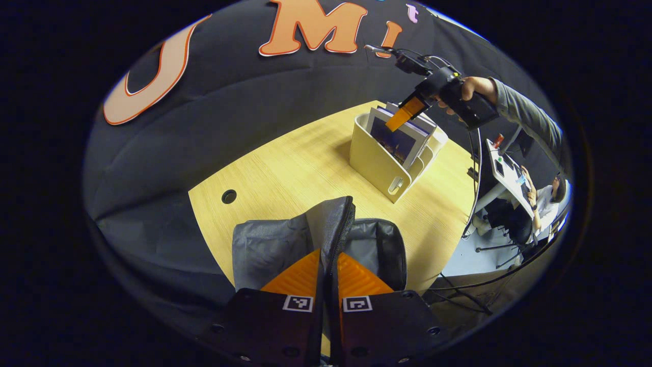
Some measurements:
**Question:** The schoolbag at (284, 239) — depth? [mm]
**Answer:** It's 357 mm away.

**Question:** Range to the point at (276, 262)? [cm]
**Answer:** 32.0 cm, roughly.

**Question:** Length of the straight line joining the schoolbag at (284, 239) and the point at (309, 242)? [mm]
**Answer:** I get 59 mm.

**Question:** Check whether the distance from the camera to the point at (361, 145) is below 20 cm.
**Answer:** no

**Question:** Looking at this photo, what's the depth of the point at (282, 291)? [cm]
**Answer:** I'd say 7.3 cm.

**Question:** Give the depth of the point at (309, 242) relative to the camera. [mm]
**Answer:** Depth: 350 mm.

